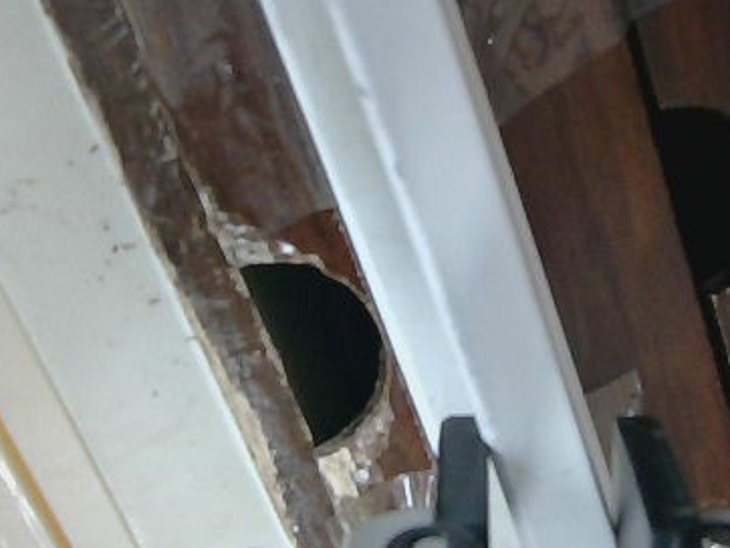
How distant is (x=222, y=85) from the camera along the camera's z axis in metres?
0.158

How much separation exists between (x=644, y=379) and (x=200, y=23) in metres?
0.104

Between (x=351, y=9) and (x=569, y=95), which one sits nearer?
(x=351, y=9)

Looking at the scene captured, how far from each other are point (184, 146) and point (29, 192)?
0.028 metres

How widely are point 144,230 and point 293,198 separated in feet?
0.093

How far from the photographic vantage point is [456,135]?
0.130 m

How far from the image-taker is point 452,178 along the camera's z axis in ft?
0.433

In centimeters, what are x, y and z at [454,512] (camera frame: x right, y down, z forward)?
(1.1, 3.0, 12.0)

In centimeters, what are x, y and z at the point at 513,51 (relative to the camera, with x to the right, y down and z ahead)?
(2.5, -3.8, 15.9)

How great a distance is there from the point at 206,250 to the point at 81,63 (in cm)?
3.6

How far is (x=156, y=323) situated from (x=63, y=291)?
0.016 meters

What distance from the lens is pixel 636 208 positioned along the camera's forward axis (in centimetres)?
16.8

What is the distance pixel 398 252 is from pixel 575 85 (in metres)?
0.044

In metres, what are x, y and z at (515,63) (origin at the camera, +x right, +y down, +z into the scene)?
(0.026, -0.036, 0.159)

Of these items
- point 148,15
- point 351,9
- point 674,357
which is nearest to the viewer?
point 351,9

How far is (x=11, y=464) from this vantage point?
18.2cm

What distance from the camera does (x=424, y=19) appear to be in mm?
126

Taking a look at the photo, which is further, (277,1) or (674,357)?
(674,357)

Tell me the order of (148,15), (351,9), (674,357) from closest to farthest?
(351,9) < (148,15) < (674,357)

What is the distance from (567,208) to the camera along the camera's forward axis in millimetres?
168

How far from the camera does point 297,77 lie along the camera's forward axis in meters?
0.148

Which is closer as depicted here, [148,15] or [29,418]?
[148,15]

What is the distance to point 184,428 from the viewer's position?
0.596 feet
